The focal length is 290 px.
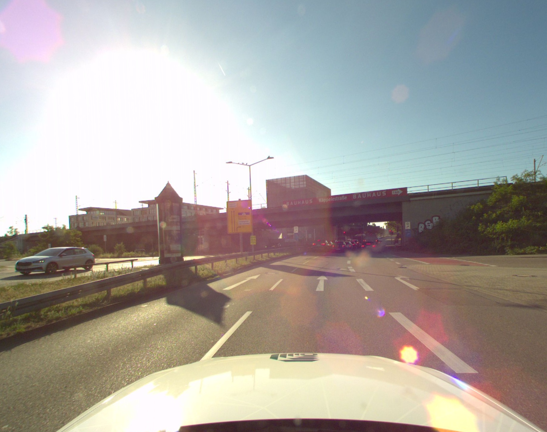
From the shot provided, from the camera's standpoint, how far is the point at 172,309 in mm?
6712

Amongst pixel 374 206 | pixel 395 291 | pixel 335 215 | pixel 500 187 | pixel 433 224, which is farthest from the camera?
pixel 335 215

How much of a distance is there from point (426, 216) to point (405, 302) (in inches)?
1245

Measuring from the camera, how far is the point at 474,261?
17.2m

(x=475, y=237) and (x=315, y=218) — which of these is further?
(x=315, y=218)

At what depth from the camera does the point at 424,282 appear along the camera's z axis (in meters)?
10.1

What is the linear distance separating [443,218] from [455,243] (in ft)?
19.4

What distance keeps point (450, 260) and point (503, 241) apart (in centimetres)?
716

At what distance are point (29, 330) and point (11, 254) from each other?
228ft

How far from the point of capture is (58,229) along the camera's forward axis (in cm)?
6018

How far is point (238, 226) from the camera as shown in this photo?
2725cm

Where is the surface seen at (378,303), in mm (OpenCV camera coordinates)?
(2641, 2164, 6957)

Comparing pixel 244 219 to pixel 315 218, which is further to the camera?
pixel 315 218

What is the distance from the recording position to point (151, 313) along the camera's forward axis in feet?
21.3

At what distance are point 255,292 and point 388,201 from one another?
32.1 metres

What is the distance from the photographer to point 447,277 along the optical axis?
1110cm

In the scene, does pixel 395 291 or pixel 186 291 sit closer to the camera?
pixel 395 291

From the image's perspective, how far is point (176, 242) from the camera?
1881 cm

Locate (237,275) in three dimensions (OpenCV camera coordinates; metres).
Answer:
(-1.72, 2.84, 13.84)

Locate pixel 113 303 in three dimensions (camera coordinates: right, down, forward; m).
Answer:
(-3.80, 2.08, 6.98)

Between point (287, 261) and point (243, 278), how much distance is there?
10343 mm

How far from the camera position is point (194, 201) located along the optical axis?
54.4 metres

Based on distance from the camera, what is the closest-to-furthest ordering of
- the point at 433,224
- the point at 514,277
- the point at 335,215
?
the point at 514,277 < the point at 433,224 < the point at 335,215
